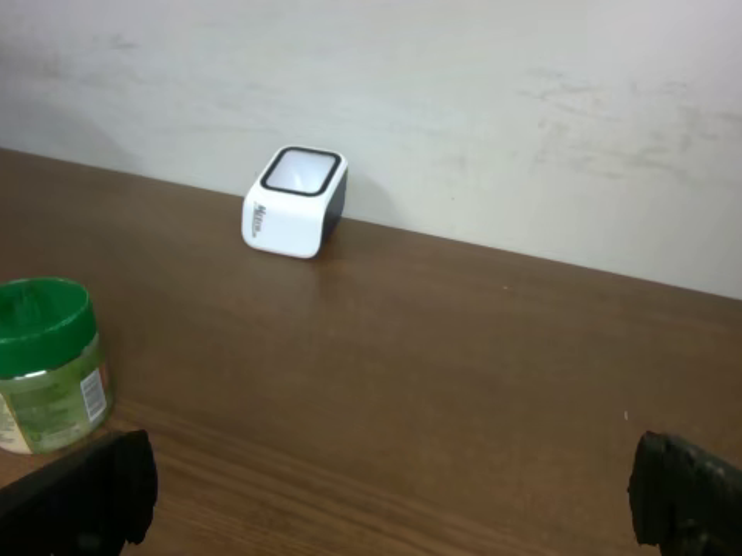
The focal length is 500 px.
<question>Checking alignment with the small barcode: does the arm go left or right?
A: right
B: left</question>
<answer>B: left</answer>
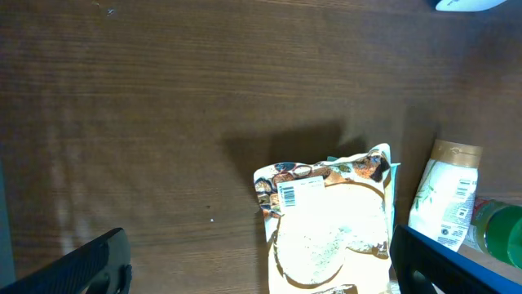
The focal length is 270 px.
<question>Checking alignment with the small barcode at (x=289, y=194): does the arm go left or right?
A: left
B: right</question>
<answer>B: right</answer>
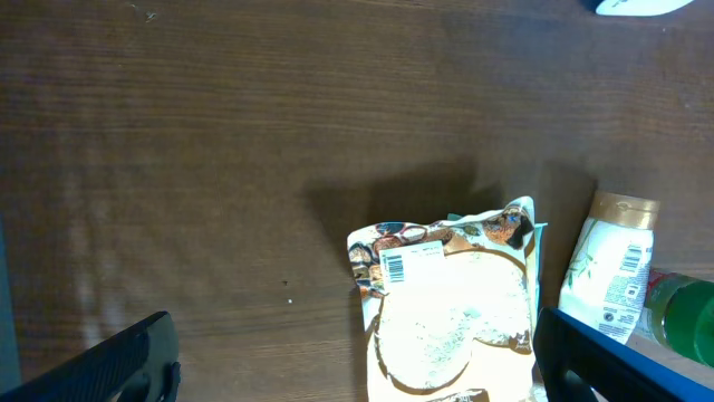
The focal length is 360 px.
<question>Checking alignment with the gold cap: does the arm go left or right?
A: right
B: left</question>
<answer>A: right</answer>
